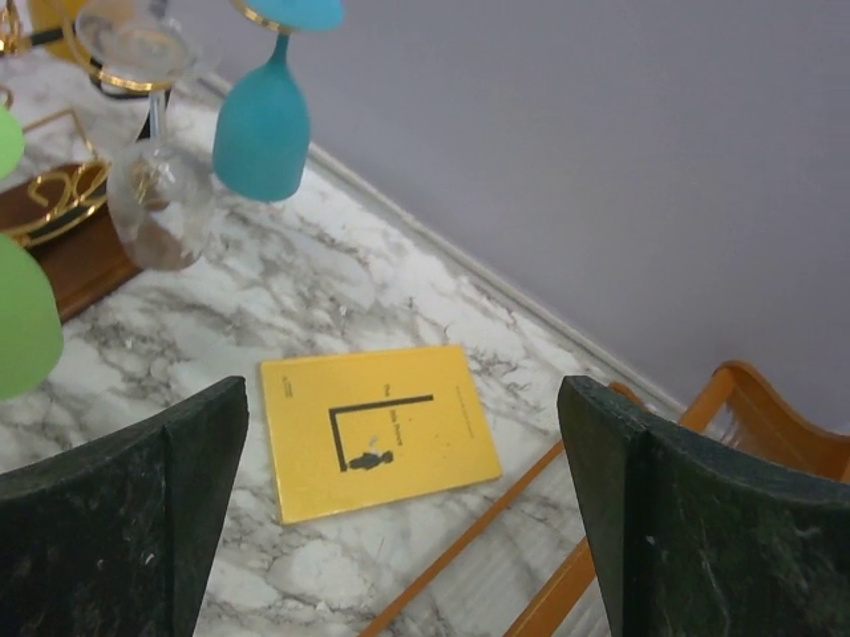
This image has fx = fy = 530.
Does the yellow booklet @ <376, 427> appear on the left or right relative to the tool tip? Answer in JSON.
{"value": "left"}
Give me the side offset to the marble @ <316, 272>, measured from the fingertips. [cm] Answer in JSON. Positive means right.
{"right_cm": -11.0}
Depth to the yellow booklet @ <376, 427>, please. [cm] Answer in JSON.
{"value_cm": 49.2}
How far ahead of your fingertips is the marble @ <316, 272>, counting only the way the gripper faces (cm)? Answer in JSON.
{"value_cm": 32.8}
